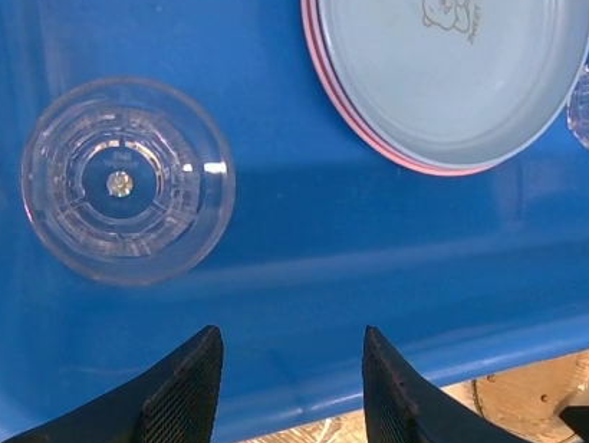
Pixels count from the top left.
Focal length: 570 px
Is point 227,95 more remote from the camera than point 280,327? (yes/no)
yes
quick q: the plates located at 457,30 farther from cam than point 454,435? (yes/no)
yes
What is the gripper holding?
Nothing
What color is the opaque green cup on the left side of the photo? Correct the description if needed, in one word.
Clear
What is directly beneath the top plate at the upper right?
A pinkish-red plate is under it.
